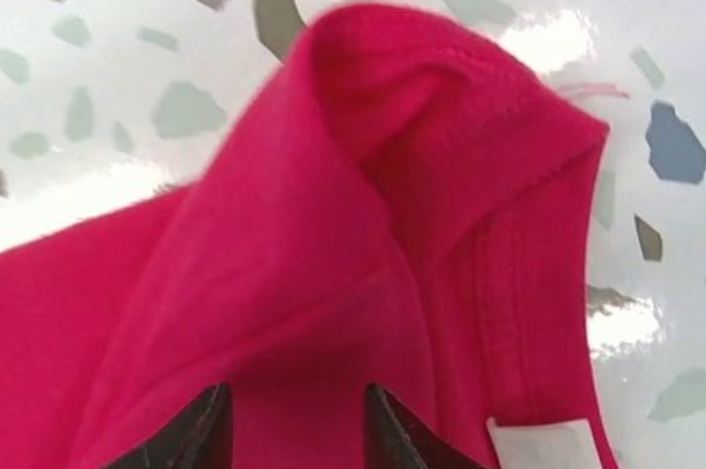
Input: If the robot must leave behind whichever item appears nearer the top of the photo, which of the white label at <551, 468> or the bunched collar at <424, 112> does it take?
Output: The white label
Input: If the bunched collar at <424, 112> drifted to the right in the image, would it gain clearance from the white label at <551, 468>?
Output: No
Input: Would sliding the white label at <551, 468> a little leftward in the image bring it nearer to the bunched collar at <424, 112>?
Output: Yes
